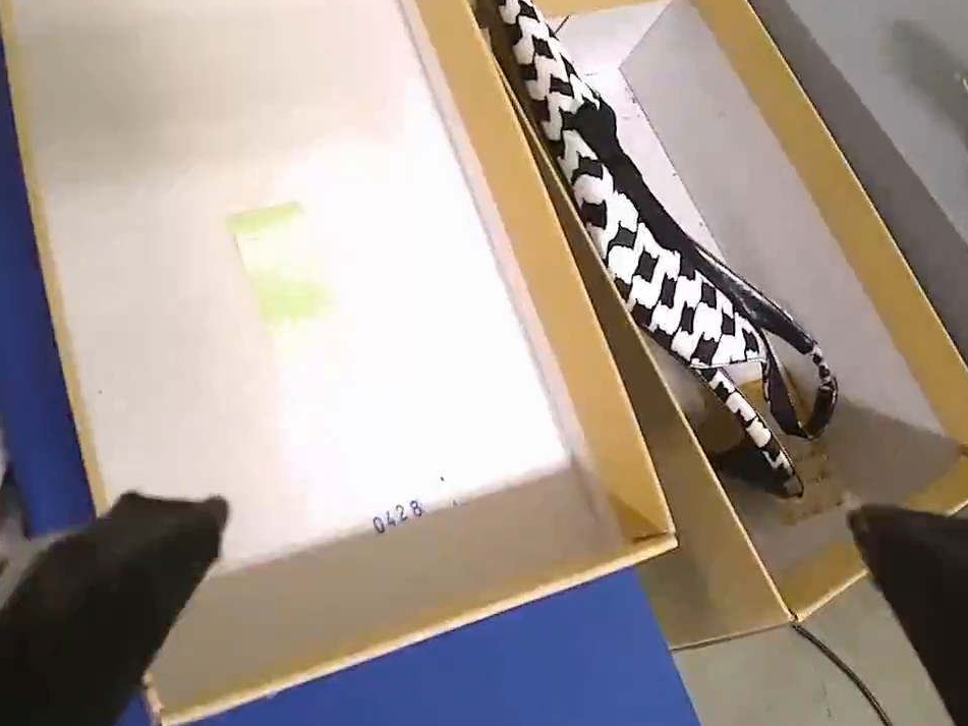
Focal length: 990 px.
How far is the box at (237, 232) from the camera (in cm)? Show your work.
Actual span ≈ 15.6 cm
Edge pixels: (46, 285), (529, 153)
Apparent span = √((529 − 46)² + (285 − 153)²) = 501 px
Depth = focal length × actual span / apparent span = 990 × 15.6 / 501 = 30.8 cm
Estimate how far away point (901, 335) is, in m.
0.432
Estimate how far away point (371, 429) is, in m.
0.298
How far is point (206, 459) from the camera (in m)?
0.275
